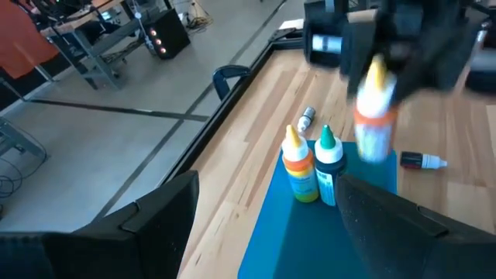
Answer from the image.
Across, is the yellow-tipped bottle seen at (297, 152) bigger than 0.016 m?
yes

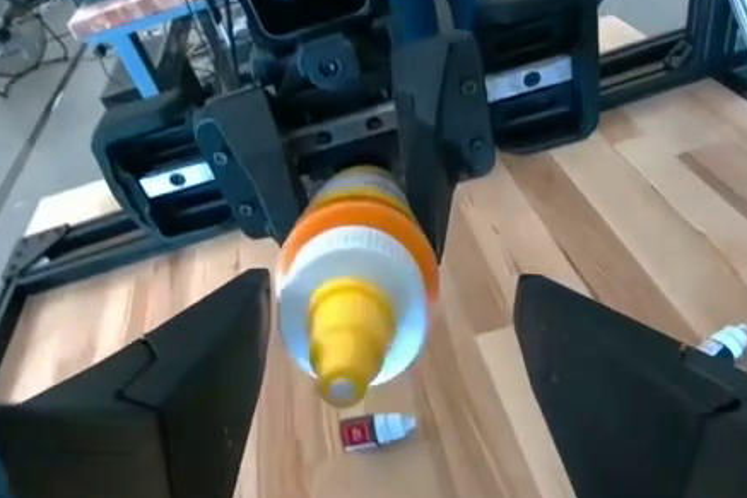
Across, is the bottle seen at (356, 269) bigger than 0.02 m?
yes

